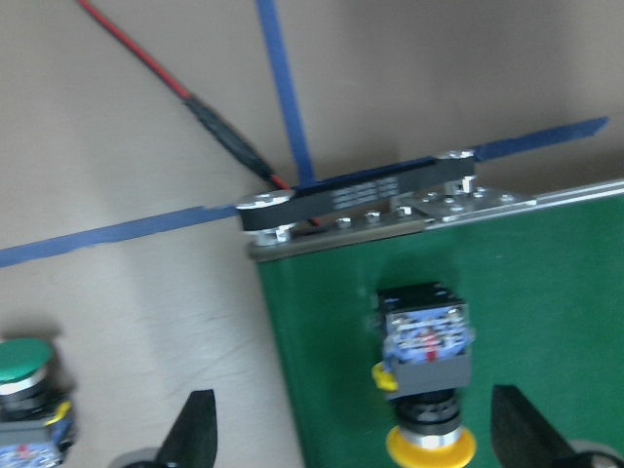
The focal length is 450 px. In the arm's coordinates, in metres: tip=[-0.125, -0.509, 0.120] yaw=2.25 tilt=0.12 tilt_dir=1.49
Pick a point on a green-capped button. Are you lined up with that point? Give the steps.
Green-capped button: pixel (24, 356)
Spot straight below the gripper: (332, 336)
Offset right in the picture ≈ -0.169 m
Offset up in the picture ≈ -0.026 m
Picture right, in the arm's axes = (cos(yaw), sin(yaw)) = (cos(2.25), sin(2.25)) = (-0.628, 0.778)
Picture up, in the arm's axes = (-sin(yaw), cos(yaw)) = (-0.778, -0.628)
Move = offset right × picture right + offset up × picture up = -0.169 × (-0.628, 0.778) + (-0.026) × (-0.778, -0.628) = (0.126, -0.115) m
Goal = tip + move = (-0.125, -0.509) + (0.126, -0.115) = (0.001, -0.624) m
Length of the move = √(0.126² + (-0.115)²) = 0.171 m
Lined up (within 0.02 m)? 0.171 ≥ 0.02, so no
